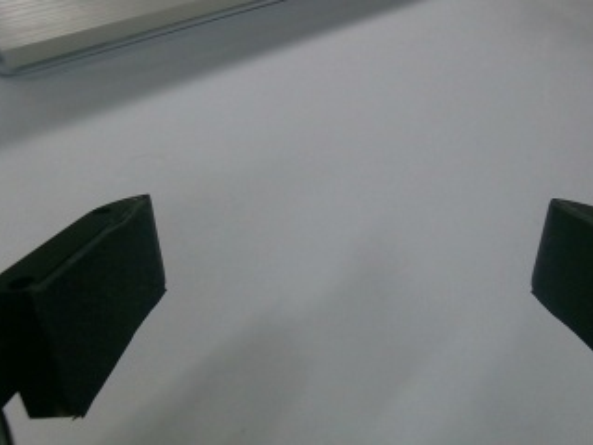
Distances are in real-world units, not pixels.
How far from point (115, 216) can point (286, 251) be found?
0.088 metres

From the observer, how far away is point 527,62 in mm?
278

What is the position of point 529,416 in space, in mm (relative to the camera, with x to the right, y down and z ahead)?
(80, 67, 133)

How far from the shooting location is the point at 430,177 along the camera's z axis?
0.650ft

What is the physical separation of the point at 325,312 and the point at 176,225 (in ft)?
0.226

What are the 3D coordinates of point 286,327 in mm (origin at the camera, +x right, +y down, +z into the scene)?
(-3, 38, 145)

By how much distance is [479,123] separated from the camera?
0.750 ft

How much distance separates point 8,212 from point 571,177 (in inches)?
10.54

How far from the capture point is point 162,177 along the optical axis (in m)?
0.179

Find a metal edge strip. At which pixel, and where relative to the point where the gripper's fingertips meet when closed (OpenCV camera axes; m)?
(115, 28), offset (-0.112, -0.104, 0.107)

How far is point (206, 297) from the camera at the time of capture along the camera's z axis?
14.8 centimetres

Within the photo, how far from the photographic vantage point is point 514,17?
317 millimetres

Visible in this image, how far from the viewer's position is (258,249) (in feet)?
0.533

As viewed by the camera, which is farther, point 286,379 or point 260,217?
point 260,217

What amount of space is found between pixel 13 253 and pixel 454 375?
16.5cm

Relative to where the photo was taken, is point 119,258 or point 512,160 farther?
point 512,160

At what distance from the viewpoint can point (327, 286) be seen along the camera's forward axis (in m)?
0.156

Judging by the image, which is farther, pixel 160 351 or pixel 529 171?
pixel 529 171
